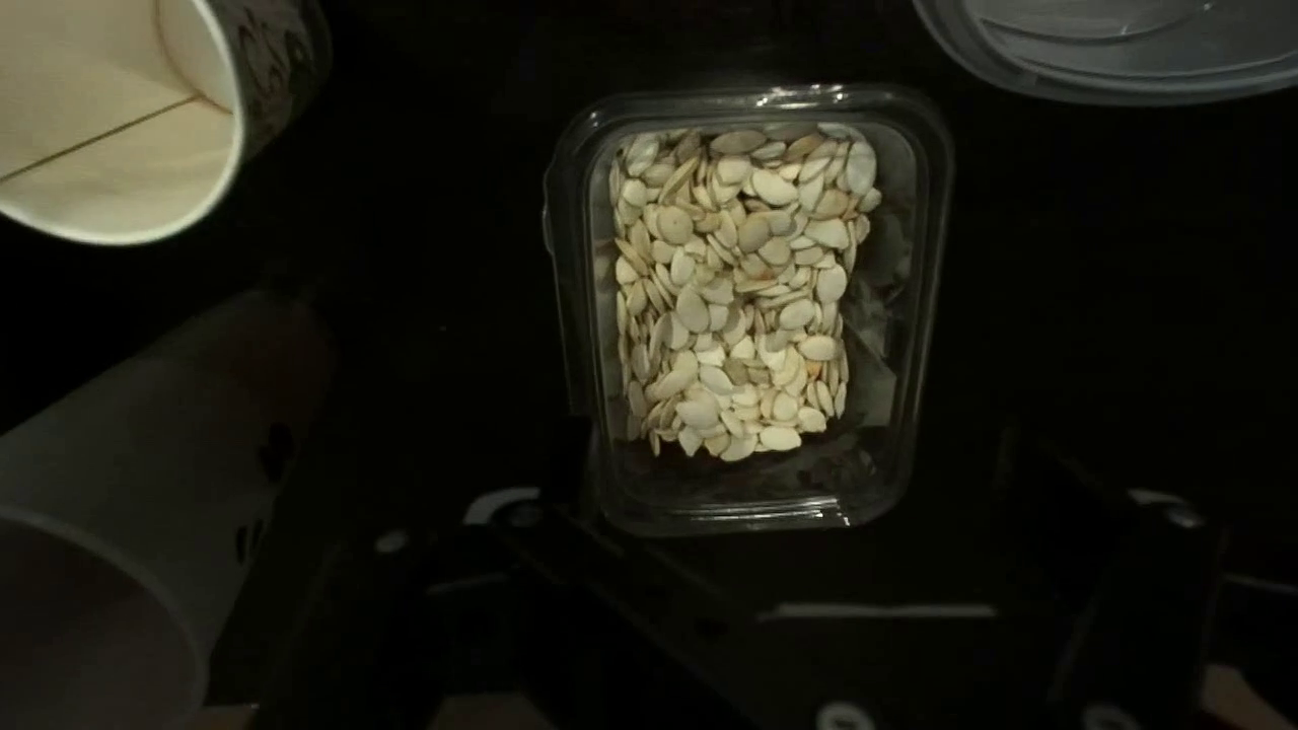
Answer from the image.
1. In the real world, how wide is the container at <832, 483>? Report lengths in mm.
137 mm.
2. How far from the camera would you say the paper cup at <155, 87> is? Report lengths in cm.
26.8 cm.
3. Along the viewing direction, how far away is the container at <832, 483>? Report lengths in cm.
33.2 cm.
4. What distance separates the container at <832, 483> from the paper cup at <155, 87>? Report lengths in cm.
30.7 cm.
